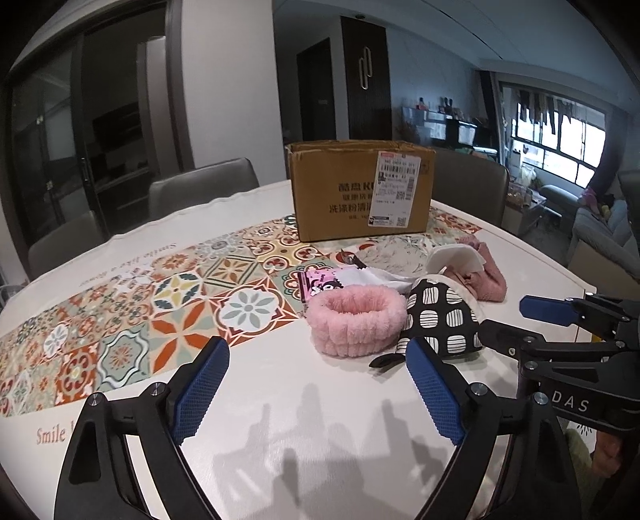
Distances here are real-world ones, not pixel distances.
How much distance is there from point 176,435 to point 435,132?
395.7 cm

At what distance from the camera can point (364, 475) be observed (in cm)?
12.9

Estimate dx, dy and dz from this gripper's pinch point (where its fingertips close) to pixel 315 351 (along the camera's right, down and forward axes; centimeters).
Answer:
(-0.1, 4.2, 9.9)

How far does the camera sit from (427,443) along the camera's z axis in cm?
14.1

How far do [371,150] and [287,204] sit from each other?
300 millimetres

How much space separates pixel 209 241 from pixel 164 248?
0.112 m

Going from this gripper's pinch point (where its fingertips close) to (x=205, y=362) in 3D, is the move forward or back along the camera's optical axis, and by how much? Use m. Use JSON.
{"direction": "back", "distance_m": 0.044}

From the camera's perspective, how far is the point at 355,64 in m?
1.998

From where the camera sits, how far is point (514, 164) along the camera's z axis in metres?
3.728

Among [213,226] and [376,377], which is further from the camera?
[213,226]

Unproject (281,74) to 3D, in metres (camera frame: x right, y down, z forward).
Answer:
(-0.587, -3.240, 3.033)

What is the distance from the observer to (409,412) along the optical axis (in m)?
0.167

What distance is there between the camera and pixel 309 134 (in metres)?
3.253

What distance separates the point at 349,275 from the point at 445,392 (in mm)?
214

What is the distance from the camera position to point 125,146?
232.8 cm

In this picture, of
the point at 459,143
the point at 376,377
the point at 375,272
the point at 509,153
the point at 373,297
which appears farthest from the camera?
the point at 509,153

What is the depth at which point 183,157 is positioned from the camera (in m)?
1.207

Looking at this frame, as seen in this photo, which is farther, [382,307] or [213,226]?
[213,226]

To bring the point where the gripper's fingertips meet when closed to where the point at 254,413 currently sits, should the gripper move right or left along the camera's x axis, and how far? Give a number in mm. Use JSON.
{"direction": "left", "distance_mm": 52}

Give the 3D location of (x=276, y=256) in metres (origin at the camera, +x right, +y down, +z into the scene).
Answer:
(-0.063, -0.025, 0.380)

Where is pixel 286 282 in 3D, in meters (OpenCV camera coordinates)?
(-0.041, 0.014, 0.324)

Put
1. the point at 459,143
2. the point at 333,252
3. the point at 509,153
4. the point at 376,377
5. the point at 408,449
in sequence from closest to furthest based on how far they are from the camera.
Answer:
the point at 408,449 → the point at 376,377 → the point at 333,252 → the point at 459,143 → the point at 509,153

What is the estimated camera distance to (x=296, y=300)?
0.294 meters

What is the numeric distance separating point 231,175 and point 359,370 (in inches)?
28.41

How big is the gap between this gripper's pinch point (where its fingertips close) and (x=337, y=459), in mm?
104

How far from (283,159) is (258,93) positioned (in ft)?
1.631

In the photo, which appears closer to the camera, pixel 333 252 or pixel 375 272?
pixel 375 272
